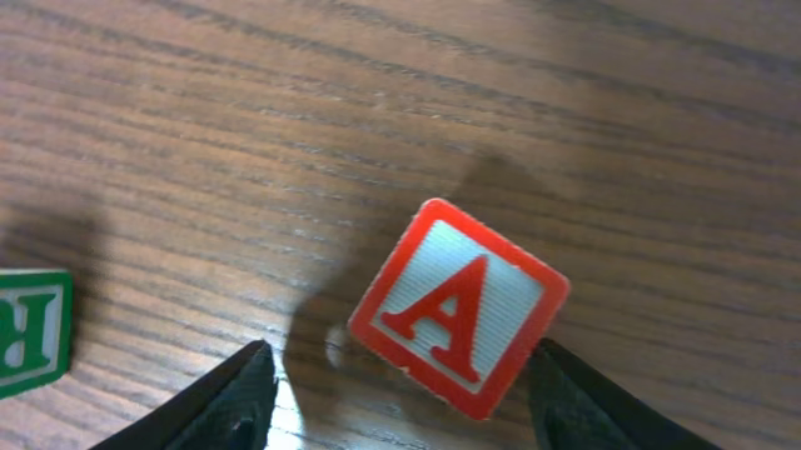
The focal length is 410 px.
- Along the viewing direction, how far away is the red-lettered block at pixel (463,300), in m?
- 0.072 meters
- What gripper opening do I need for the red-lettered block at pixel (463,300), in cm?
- 2.9 centimeters
